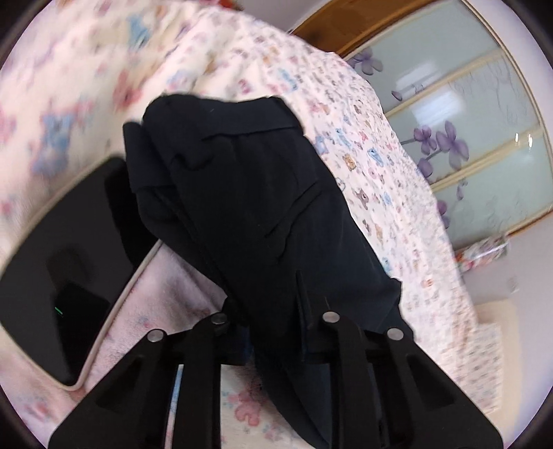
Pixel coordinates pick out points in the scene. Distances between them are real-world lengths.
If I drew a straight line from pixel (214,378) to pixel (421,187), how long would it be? 1.217m
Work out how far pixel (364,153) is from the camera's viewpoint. 0.415m
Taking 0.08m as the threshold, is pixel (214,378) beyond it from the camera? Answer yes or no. No
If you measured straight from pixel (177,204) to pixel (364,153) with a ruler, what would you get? 0.420m
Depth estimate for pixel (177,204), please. 0.106m
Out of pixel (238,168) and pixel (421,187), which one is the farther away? Pixel (421,187)
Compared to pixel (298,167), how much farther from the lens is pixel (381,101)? 1.445m
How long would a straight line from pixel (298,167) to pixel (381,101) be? 2.110m
